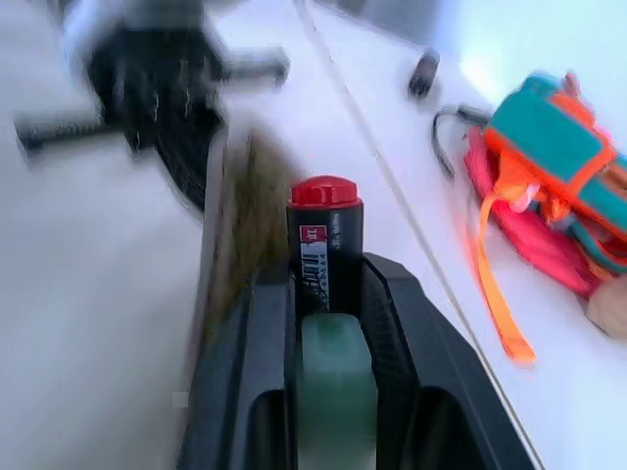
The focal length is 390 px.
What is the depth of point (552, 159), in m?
0.398
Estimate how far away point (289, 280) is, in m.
0.084
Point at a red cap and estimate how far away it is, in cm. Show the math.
Position in the image: (318, 191)
Edges: (291, 193), (357, 190)
Apparent span = √((357 - 291)² + (193 - 190)²) = 66 px
Real span ≈ 1.6 cm
Distance from the camera = focal length · real span / apparent span = 390 · 1.6 / 66 = 9.5 cm
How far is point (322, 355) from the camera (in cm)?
7.7
